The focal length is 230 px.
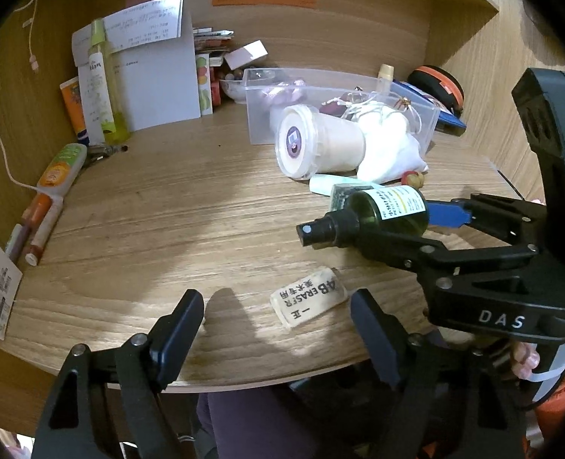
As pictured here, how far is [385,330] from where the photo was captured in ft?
0.247

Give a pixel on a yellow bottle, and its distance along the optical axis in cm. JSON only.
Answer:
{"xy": [107, 89], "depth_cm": 21.7}

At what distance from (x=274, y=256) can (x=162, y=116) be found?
12.69 inches

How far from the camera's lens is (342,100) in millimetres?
225

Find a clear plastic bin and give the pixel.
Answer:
(338, 86)

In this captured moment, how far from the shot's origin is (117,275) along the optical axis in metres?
0.132

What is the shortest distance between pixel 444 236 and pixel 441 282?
13.2cm

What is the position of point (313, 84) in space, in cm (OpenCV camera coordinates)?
(5.3, -24.6, 33.7)

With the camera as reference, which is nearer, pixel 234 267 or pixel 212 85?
pixel 234 267

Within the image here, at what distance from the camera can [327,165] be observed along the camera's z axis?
189mm

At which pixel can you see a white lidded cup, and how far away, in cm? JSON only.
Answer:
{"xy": [319, 142], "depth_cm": 17.1}

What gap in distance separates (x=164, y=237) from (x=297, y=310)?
0.113 metres

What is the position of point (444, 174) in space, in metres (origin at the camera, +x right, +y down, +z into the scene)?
(0.219, -0.074, 0.252)

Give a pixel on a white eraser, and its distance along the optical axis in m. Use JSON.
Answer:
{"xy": [308, 301], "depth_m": 0.119}

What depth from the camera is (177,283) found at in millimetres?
134

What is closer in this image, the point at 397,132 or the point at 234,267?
the point at 234,267

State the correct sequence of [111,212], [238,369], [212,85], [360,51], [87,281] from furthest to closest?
1. [360,51]
2. [212,85]
3. [111,212]
4. [87,281]
5. [238,369]

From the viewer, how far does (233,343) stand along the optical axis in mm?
111

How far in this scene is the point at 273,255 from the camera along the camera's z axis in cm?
15.3

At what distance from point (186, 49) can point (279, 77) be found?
15.8 cm

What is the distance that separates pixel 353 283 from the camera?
0.460 feet
